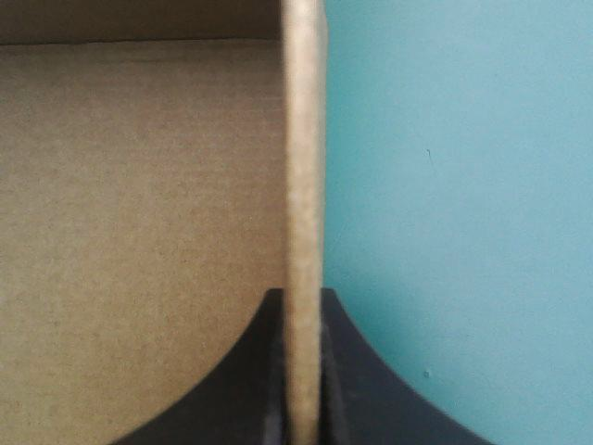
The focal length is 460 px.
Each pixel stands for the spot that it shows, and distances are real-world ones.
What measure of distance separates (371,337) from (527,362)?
10.1 centimetres

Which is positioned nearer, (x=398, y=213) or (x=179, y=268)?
(x=179, y=268)

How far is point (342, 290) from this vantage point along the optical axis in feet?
1.15

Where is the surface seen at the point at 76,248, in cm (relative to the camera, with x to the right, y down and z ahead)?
(-8.5, 1.9, 17.8)

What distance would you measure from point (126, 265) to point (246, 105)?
0.252ft

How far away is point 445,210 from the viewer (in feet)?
1.16

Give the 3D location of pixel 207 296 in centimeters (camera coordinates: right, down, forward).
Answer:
(-3.4, 3.6, 17.5)

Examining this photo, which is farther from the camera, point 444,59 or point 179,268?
point 444,59

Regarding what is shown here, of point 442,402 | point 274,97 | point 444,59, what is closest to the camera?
point 274,97

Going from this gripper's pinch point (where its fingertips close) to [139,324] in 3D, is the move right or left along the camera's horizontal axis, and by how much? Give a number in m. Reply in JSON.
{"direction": "left", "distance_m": 0.061}

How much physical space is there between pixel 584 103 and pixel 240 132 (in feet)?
1.01

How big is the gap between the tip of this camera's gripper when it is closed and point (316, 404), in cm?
4.2

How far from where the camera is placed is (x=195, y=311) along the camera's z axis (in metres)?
0.17

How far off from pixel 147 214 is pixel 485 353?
0.808 ft

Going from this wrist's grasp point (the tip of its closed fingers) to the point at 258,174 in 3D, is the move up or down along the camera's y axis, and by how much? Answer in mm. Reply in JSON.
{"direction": "up", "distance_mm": 42}

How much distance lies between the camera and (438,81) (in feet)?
1.31

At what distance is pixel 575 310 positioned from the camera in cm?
30.4

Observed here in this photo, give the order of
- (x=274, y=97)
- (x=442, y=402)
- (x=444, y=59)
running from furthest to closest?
1. (x=444, y=59)
2. (x=442, y=402)
3. (x=274, y=97)

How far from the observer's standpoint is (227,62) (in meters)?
0.17

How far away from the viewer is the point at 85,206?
0.583ft

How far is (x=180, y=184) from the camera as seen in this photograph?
175 millimetres

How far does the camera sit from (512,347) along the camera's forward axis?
306 millimetres

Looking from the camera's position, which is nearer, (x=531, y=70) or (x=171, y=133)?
(x=171, y=133)

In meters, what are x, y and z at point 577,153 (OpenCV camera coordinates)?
(0.210, -0.035, 0.344)

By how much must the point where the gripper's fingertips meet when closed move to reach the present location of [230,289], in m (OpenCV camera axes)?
(-0.026, 0.002, 0.052)

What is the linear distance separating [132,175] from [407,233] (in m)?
0.23

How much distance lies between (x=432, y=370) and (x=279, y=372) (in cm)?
26.6
